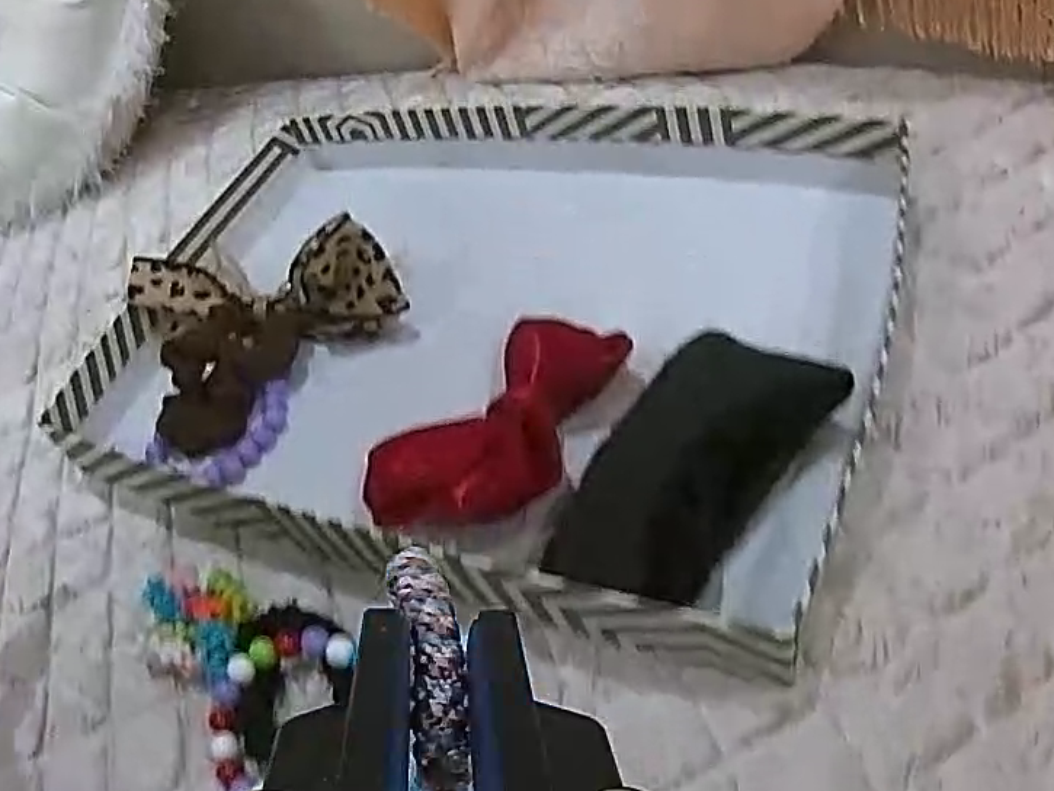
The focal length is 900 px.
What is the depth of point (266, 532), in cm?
32.9
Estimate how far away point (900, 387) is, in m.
0.278
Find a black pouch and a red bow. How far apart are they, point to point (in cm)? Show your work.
Black pouch: pixel (729, 412), depth ≈ 25.6 cm
Red bow: pixel (486, 466), depth ≈ 29.1 cm
Gap in the image plane ≈ 7.2 cm
Depth gap = 29.1 - 25.6 = 3.5 cm
Straight-line distance = √(gap in the image plane² + depth gap²) = √(7.2² + 3.5²) = 8.0 cm
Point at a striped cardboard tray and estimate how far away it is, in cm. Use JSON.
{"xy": [647, 223], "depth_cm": 37.5}
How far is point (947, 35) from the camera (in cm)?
34.9
